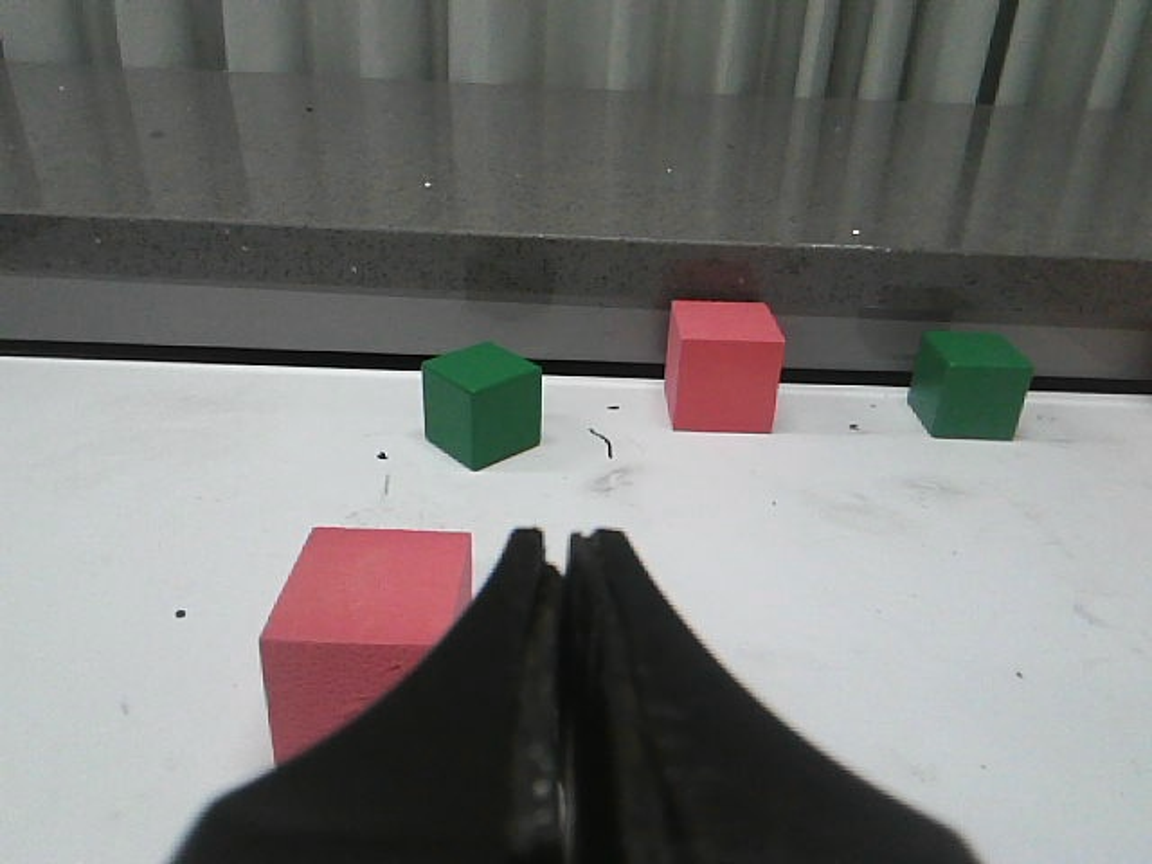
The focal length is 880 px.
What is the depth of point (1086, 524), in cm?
46.1
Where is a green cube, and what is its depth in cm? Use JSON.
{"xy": [481, 387], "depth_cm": 46.6}
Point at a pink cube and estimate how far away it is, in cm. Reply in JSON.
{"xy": [726, 346], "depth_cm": 50.6}
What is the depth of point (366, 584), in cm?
30.5
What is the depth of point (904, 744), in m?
0.328
